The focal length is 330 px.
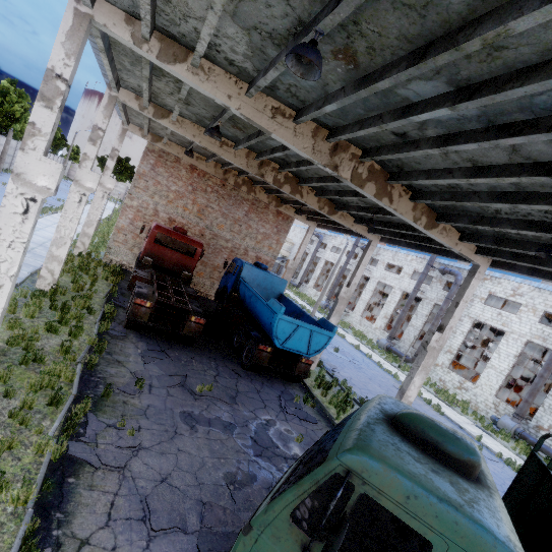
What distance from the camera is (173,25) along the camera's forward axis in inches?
248

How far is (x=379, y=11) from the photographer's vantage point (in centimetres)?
420

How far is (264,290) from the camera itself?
59.6 feet

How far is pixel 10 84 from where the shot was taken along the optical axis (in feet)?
135

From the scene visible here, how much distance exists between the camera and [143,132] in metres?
18.3

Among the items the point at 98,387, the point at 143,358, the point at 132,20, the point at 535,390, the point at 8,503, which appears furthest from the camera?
the point at 535,390

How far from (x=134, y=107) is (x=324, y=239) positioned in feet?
154

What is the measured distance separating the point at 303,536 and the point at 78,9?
29.7 ft

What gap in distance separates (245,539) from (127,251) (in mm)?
19321

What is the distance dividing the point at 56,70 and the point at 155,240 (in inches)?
458

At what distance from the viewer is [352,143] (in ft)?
29.1

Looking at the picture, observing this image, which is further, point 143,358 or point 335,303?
point 335,303

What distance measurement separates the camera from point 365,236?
1684cm

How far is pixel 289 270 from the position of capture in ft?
77.4

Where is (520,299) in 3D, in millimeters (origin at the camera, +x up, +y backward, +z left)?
(-1990, -27302, -19968)

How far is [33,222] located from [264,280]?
12.4 metres

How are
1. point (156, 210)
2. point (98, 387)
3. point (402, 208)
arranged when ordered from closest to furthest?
point (98, 387) → point (402, 208) → point (156, 210)

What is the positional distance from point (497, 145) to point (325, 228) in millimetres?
16317

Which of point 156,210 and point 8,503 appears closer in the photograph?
point 8,503

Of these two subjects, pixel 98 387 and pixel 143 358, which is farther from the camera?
pixel 143 358

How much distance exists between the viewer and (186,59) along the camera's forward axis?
6949mm

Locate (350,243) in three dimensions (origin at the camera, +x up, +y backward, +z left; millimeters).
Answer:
(4803, -50085, -11155)

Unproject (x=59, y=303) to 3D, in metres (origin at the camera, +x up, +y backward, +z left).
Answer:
(-1.03, -11.67, 8.00)
